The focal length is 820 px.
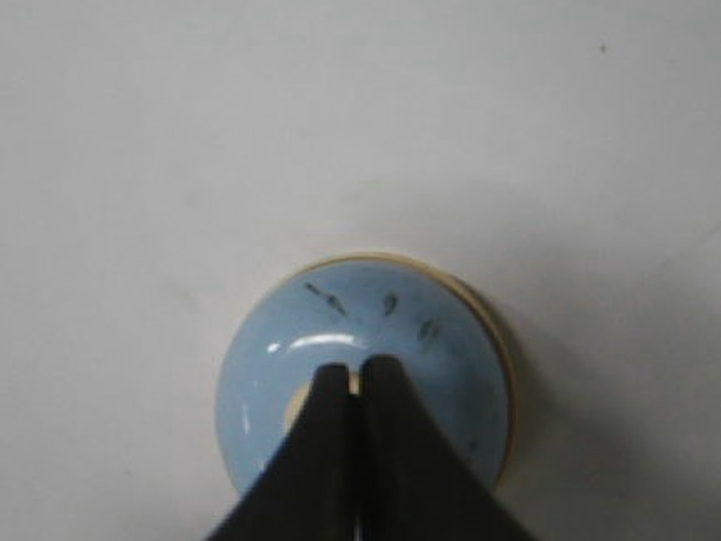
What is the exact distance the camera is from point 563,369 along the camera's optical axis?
0.604 ft

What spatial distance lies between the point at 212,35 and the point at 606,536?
0.472 feet

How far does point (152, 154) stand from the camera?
0.196 metres

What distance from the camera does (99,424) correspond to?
0.196 m

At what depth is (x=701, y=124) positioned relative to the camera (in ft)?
0.592

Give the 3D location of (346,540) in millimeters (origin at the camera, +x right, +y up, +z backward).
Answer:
(-1, -23, -74)

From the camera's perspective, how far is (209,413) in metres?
0.193

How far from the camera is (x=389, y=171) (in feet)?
0.620

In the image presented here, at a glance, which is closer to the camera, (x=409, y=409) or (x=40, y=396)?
(x=409, y=409)

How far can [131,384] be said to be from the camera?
0.196 metres

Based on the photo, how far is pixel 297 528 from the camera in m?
0.076

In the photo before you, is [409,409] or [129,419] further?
[129,419]

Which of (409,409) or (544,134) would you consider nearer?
(409,409)

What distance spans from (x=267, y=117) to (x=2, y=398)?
0.092 m

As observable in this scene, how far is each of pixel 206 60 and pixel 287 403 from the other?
3.51 inches

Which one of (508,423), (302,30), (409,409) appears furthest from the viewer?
(302,30)

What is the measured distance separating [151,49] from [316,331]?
0.290 feet

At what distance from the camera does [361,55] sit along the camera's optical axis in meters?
0.190

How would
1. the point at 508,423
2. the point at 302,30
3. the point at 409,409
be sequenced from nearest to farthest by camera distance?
the point at 409,409 < the point at 508,423 < the point at 302,30

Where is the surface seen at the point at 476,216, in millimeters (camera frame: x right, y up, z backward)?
(26, 12, -186)

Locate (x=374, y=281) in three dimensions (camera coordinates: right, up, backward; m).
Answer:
(0.003, -0.002, -0.159)

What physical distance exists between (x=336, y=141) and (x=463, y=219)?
35 millimetres
